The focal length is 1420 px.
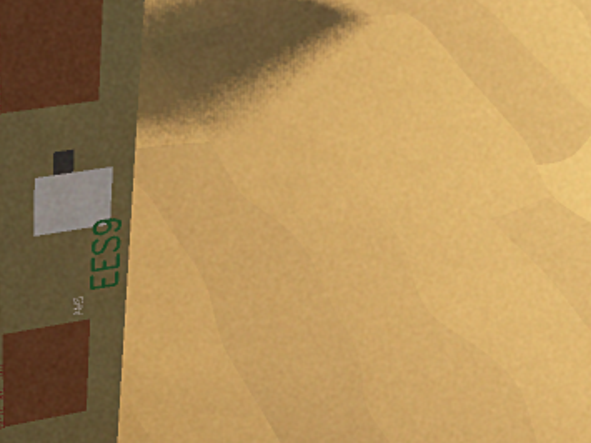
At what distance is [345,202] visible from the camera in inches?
30.71

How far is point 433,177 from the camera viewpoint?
2.646 feet

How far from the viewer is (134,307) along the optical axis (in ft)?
2.29

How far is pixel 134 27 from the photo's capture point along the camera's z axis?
1.586 feet
